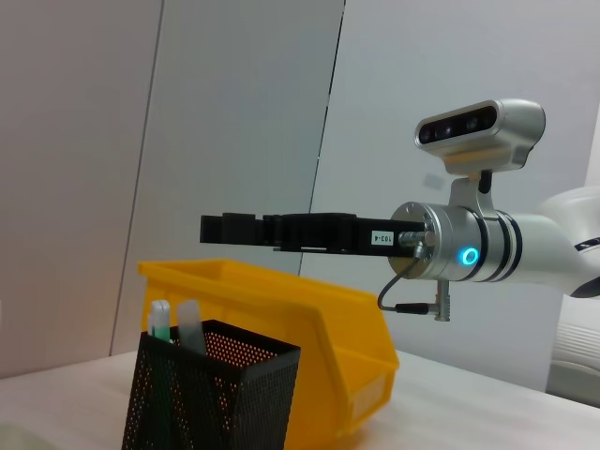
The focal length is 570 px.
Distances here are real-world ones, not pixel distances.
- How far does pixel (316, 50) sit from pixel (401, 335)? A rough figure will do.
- 47 centimetres
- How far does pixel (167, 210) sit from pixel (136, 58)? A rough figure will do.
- 17 centimetres
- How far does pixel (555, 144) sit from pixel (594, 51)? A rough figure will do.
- 14 centimetres
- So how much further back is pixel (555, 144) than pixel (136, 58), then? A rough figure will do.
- 23 centimetres
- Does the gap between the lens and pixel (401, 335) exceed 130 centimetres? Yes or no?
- No
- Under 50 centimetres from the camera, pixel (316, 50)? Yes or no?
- No
